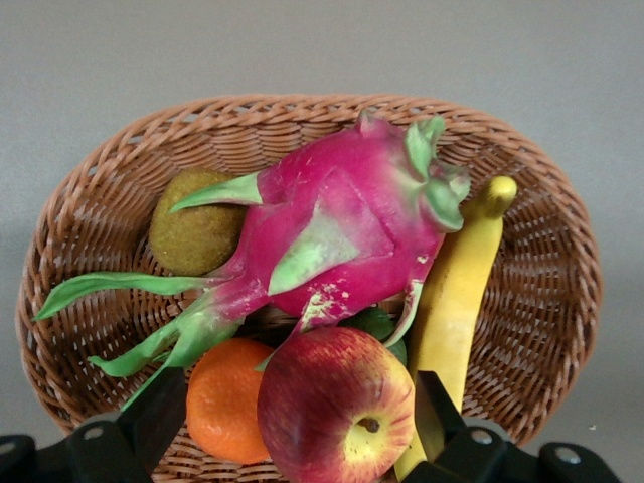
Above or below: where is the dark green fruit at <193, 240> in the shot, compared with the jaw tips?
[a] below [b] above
b
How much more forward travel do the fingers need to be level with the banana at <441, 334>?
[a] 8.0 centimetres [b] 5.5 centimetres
a
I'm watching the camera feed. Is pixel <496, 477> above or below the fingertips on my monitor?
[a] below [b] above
a
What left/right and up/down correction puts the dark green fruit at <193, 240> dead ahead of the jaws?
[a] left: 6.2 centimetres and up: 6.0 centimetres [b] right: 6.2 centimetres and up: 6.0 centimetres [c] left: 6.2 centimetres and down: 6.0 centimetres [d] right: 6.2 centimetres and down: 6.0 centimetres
a
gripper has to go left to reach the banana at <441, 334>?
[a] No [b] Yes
a
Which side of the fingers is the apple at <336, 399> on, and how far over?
Right: 1.5 centimetres.
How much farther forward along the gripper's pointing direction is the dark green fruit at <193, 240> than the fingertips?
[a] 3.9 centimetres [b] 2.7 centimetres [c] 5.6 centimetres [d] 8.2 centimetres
c
